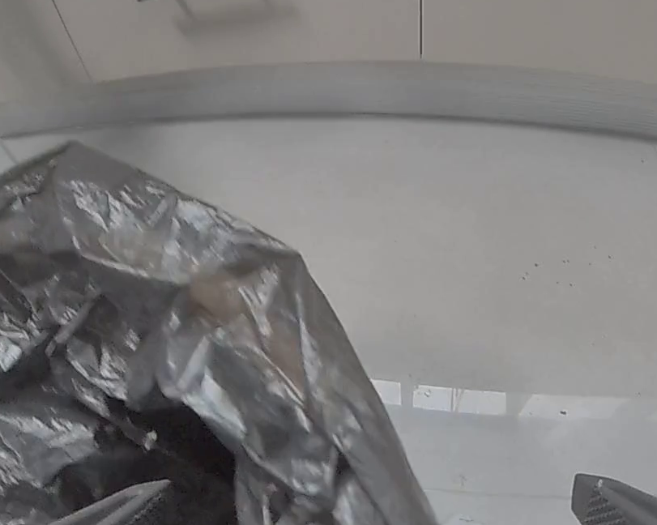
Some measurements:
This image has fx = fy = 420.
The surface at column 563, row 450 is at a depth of 27 cm.
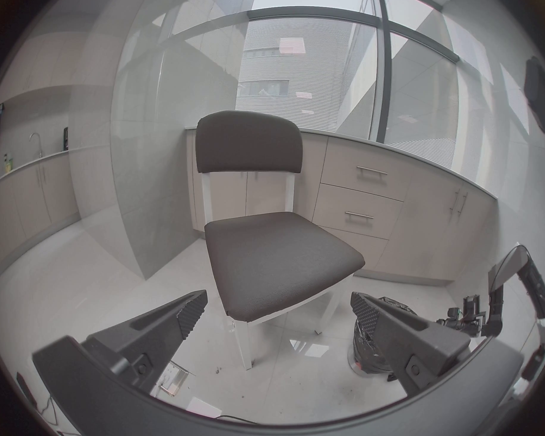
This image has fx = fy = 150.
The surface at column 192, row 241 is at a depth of 106 cm.
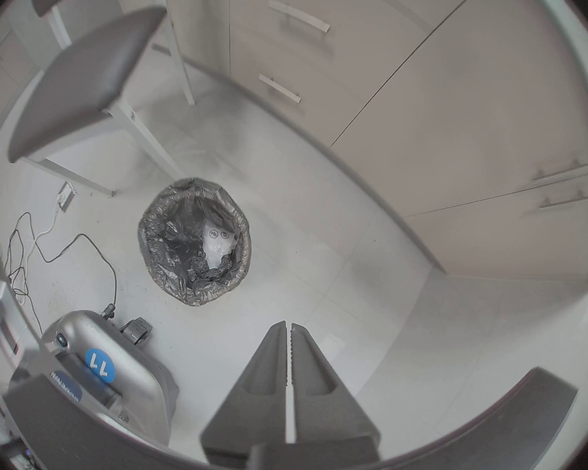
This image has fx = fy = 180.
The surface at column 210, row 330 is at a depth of 54 cm.
